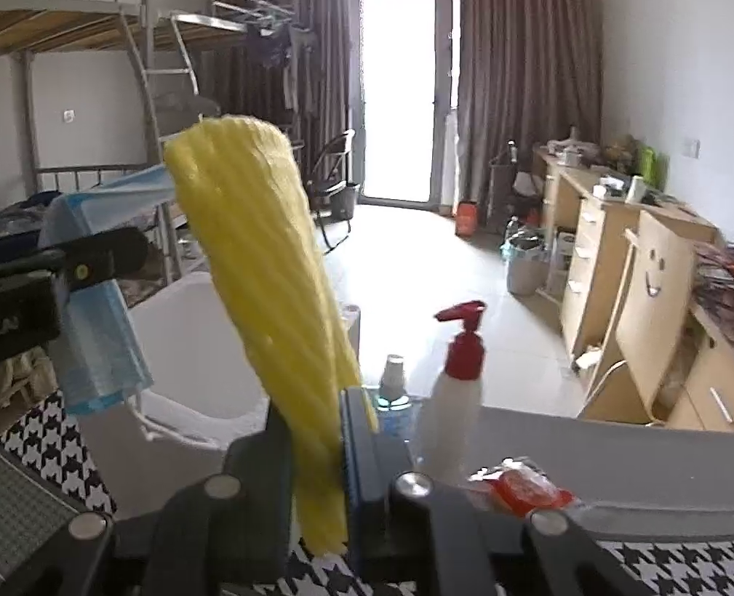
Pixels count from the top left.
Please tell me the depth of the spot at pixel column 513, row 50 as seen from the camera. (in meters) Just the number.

3.024

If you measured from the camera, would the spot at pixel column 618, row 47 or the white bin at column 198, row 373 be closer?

white bin at column 198, row 373

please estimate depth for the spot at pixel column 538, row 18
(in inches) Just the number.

112.6

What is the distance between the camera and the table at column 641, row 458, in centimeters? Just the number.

40.7

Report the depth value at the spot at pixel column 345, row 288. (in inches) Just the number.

96.7

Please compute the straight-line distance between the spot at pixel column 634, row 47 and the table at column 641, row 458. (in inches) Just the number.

114.7

